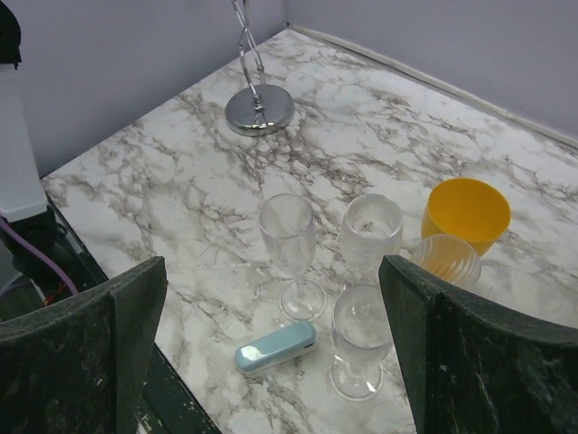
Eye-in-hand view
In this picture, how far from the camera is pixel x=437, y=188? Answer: around 39.4 centimetres
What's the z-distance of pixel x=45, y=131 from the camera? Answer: around 71.9 centimetres
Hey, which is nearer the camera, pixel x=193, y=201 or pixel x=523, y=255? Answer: pixel x=523, y=255
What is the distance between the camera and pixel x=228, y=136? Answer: around 72.7 centimetres
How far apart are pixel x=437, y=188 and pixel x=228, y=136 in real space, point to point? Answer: around 45.8 centimetres
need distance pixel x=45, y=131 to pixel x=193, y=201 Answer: around 36.4 centimetres
